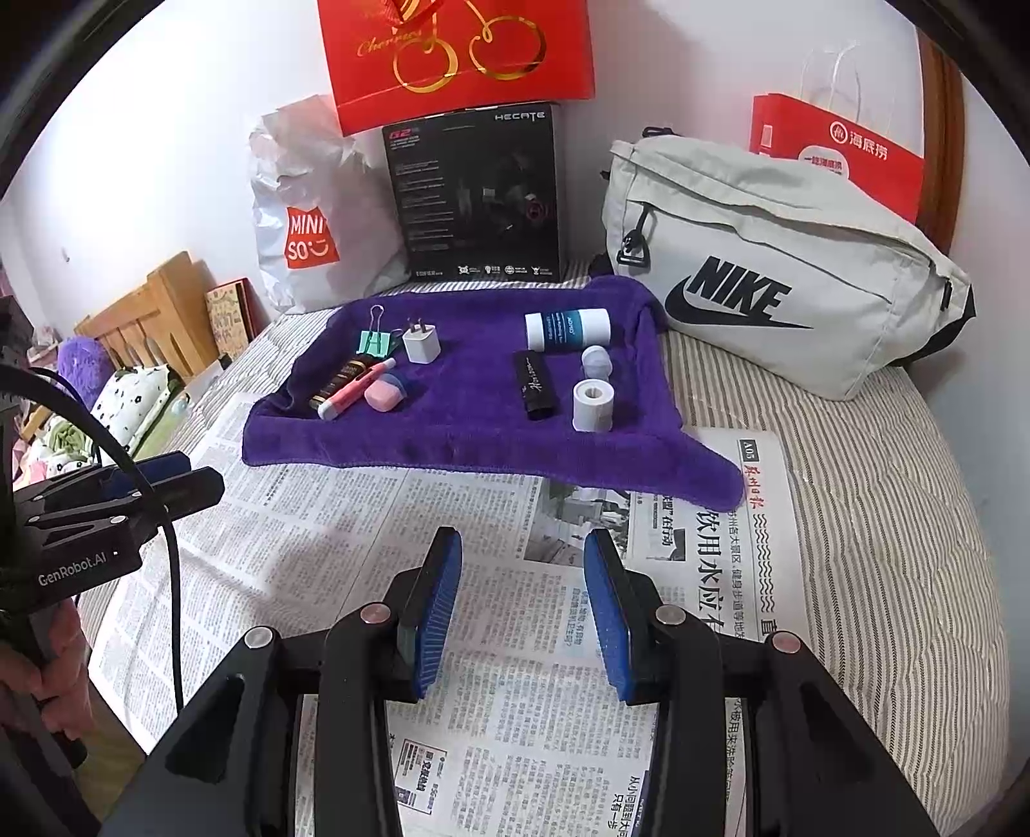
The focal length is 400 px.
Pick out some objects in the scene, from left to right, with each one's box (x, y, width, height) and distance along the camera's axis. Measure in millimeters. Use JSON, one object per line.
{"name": "newspaper", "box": [90, 395, 718, 442], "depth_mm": 156}
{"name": "purple towel", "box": [243, 277, 501, 234], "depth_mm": 316}
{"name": "white plastic bag", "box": [249, 96, 157, 218], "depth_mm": 392}
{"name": "pink tube", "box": [318, 358, 79, 62], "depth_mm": 318}
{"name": "black cardboard box", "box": [383, 102, 181, 179], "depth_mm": 405}
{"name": "white power adapter", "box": [403, 322, 38, 42], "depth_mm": 350}
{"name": "white blue bottle", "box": [525, 308, 86, 44], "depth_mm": 338}
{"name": "white paper roll", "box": [572, 379, 43, 54], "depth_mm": 269}
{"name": "white waist bag", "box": [603, 136, 370, 264], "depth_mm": 261}

